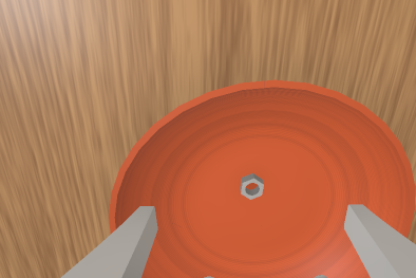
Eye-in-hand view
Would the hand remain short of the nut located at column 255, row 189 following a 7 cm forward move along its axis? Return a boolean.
False
